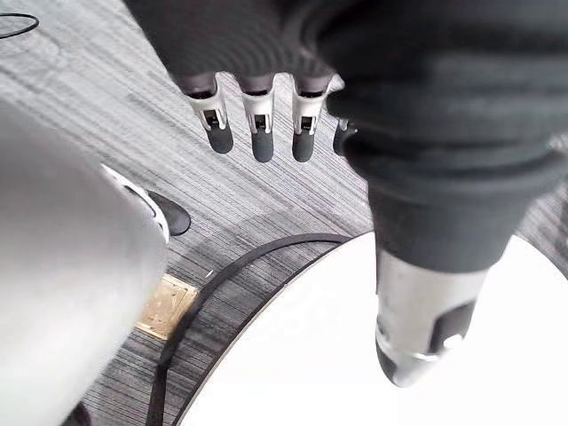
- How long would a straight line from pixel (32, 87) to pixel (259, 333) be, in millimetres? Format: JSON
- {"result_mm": 597}
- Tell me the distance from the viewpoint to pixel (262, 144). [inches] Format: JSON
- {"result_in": 7.6}
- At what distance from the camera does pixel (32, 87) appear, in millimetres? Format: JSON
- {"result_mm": 472}
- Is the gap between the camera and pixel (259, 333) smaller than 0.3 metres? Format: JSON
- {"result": true}
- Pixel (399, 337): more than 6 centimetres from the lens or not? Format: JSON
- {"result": true}
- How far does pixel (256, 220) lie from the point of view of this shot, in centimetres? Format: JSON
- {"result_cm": 57.9}
